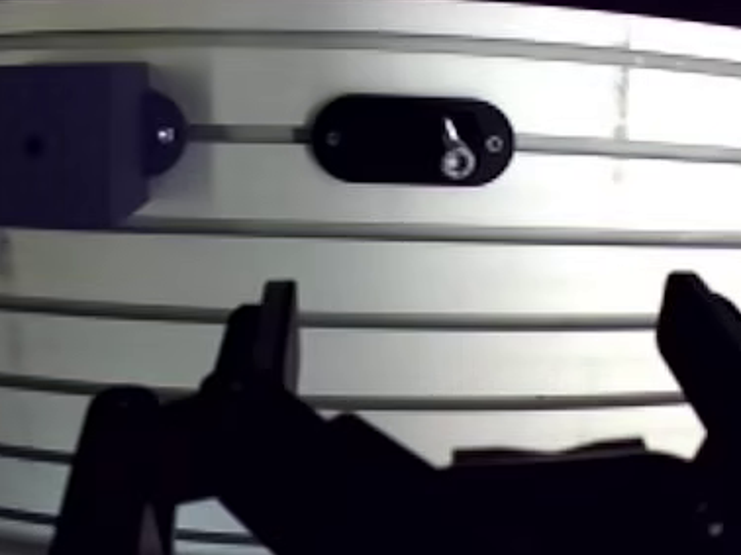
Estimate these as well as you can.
Question: Tell me if the black oval holder near (387, 140) would slide into a 2 cm opening without touching the sides. Answer in JSON.
Answer: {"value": false}

Question: How long is the black oval holder near (387, 140)? Report lengths in centimeters. Answer in JSON.
Answer: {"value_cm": 10.7}

Question: How much distance separates the camera from the slotted table near (504, 277)? Report lengths in centimeters. Answer in JSON.
Answer: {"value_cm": 40.6}

Question: Which has the lower depth value, the silver bolt near (455, 151) or the blue block near (53, 142)? Answer in JSON.
Answer: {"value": "blue block"}

